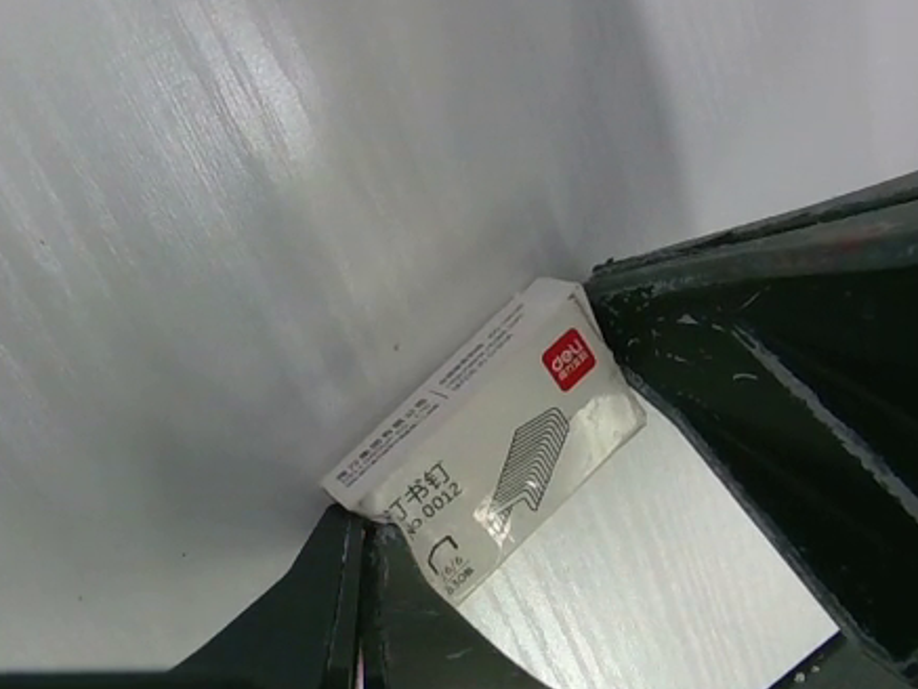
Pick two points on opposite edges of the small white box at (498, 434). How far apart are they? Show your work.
Actual size ≈ 3.2 cm
Edges: (436, 370), (563, 501)
Size in the image = sqrt((563 - 436)^2 + (501 - 370)^2) = 182 px
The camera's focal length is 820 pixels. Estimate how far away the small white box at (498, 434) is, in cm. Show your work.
Distance = focal length * actual size / size in the image = 820 * 3.2 / 182 = 14.4 cm
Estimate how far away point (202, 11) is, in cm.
11.8
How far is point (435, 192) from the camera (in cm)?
14.0
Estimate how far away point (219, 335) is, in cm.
13.2
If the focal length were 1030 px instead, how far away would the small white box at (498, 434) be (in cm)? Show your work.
Distance = focal length * actual size / size in the image = 1030 * 3.2 / 182 = 18.1 cm
